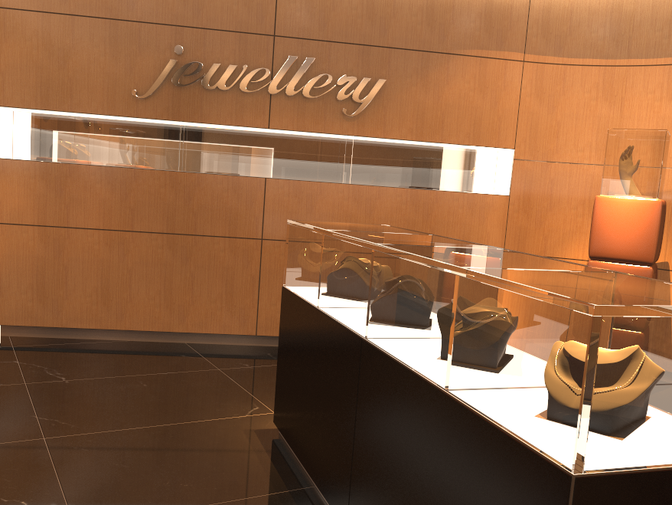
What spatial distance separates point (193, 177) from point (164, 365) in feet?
5.10

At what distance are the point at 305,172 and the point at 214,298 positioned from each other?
1310mm

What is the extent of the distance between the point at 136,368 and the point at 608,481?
402 centimetres

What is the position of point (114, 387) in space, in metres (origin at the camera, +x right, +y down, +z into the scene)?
(-1.47, 0.89, 4.46)

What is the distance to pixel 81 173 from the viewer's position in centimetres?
546

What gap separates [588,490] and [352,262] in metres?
1.48

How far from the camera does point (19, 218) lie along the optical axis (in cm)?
542

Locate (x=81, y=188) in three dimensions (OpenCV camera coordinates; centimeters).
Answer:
(-206, -51, 547)

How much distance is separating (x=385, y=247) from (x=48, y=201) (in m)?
3.89

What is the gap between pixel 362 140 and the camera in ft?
18.9

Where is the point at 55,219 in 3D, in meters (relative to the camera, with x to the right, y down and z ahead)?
(-2.27, -0.27, 5.46)

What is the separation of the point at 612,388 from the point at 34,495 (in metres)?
2.52

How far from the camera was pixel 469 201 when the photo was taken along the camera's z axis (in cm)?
595

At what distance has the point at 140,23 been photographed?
5.40 meters

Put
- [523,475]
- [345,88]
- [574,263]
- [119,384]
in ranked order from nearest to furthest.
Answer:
[523,475] → [574,263] → [119,384] → [345,88]

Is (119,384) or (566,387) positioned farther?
(119,384)

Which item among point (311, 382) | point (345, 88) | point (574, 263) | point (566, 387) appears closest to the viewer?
point (566, 387)

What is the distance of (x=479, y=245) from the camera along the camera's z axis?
9.45 ft

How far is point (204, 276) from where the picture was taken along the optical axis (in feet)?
18.7

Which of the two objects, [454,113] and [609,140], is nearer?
[609,140]

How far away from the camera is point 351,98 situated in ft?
18.7

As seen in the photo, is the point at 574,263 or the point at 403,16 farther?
the point at 403,16

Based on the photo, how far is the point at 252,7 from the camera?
18.1 feet
